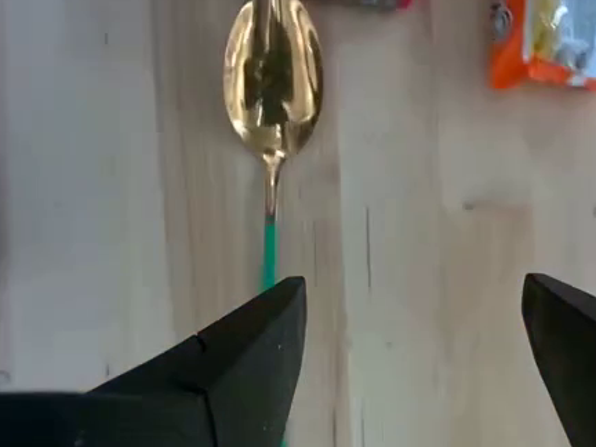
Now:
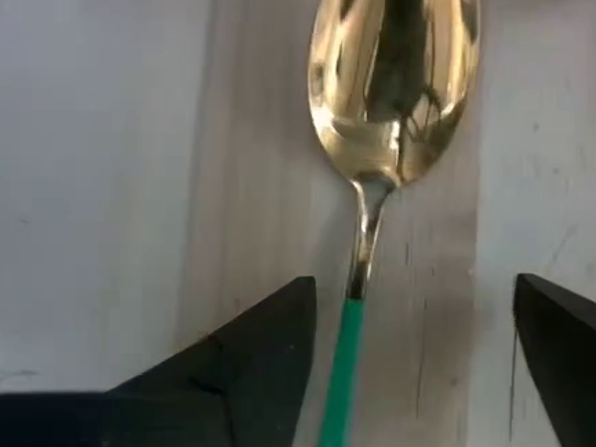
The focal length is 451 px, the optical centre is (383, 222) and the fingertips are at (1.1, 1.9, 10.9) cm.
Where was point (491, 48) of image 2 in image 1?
[337, 65]
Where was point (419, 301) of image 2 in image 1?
[310, 221]
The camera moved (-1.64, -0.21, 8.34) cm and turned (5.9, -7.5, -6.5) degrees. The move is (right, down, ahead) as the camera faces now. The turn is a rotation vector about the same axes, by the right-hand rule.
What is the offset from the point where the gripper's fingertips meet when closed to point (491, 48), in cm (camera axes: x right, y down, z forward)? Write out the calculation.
Match in image 1: (337, 65)
Lens distortion: small
Without the rotation = (337, 65) rotated by (-5.9, 7.5, 6.5) degrees = (412, 115)
Shift in x = 412 - 491 = -79 px
Pixels from centre = 412 - 383 = 29 px
Depth = (focal length * move right - pixels from centre * move ahead) / shift = (451 * (-1.64) - 29 * 8.34) / (-79) = (-739.64 - 241.86) / (-79) = -981.5 / (-79) = 12.4 cm
Right of the camera = (x - centre x) * depth / focal length = (491 - 383) * 12.4 / 451 = 3.0 cm
Down from the camera = (y - centre y) * depth / focal length = (48 - 222) * 12.4 / 451 = -4.8 cm
Offset = (right, down, depth) - fingertips = (3.0, -4.8, 12.4) - (1.1, 1.9, 10.9) = (1.9, -6.7, 1.5) cm
Would the fingertips close on that exact spot? no
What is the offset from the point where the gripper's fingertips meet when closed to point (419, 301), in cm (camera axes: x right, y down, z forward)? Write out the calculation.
Match in image 1: (310, 221)
Lens distortion: small
Without the rotation = (310, 221) rotated by (-5.9, 7.5, 6.5) degrees = (367, 262)
Shift in x = 367 - 419 = -52 px
Pixels from centre = 367 - 383 = -16 px
Depth = (focal length * move right - pixels from centre * move ahead) / shift = (451 * (-1.64) - (-16) * 8.34) / (-52) = (-739.64 - (-133.44)) / (-52) = -606.2 / (-52) = 11.7 cm
Right of the camera = (x - centre x) * depth / focal length = (419 - 383) * 11.7 / 451 = 0.9 cm
Down from the camera = (y - centre y) * depth / focal length = (301 - 222) * 11.7 / 451 = 2.0 cm
Offset = (right, down, depth) - fingertips = (0.9, 2.0, 11.7) - (1.1, 1.9, 10.9) = (-0.2, 0.1, 0.8) cm
Would the fingertips close on that exact spot? maybe
